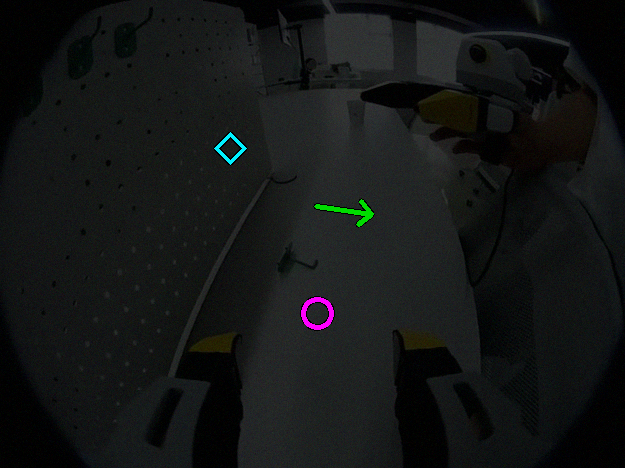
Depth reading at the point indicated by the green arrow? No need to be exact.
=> 32 cm
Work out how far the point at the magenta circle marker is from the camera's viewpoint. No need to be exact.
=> 22 cm
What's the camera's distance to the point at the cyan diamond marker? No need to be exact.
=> 27 cm
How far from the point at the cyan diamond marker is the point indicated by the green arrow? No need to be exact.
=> 24 cm
